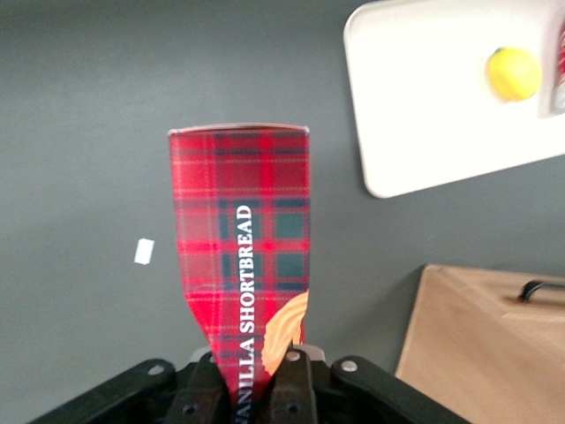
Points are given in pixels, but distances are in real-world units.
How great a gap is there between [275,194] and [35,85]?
1.538 ft

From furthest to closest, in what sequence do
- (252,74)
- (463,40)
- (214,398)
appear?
(463,40) → (252,74) → (214,398)

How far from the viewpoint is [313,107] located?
1.574 ft

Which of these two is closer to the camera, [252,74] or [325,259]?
[252,74]

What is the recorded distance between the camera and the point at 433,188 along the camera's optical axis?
536mm

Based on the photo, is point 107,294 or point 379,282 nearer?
point 107,294

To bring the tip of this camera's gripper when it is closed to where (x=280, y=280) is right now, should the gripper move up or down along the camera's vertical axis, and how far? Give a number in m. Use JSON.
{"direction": "up", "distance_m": 0.034}

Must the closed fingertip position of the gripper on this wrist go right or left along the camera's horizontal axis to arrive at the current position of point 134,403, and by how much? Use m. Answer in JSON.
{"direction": "left", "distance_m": 0.031}

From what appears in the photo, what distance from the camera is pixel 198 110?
453 mm

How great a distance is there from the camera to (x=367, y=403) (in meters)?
0.096

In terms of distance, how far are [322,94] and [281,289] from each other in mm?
427

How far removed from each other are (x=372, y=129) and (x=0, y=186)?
1.657 feet

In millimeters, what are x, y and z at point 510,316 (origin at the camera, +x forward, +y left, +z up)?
(406, -270, -119)

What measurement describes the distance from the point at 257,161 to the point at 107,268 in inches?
18.56

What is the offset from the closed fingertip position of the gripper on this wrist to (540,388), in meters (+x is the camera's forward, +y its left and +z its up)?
(0.190, -0.277, -0.125)

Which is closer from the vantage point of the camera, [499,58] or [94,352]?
[499,58]

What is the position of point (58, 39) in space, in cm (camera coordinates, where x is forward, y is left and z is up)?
(41.0, 27.2, 21.3)

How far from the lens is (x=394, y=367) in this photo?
606mm

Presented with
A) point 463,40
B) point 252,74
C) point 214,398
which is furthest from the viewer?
point 463,40

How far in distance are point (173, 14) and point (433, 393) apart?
633mm

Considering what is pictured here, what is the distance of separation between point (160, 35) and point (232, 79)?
0.332 feet

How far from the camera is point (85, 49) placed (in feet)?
1.366

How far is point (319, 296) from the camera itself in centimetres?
54.8

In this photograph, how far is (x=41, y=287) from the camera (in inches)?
18.79

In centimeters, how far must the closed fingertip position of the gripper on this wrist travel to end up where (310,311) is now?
40.3

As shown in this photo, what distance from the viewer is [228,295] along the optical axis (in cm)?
9.9

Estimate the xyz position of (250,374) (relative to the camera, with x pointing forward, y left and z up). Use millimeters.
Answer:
(100, 10, -46)
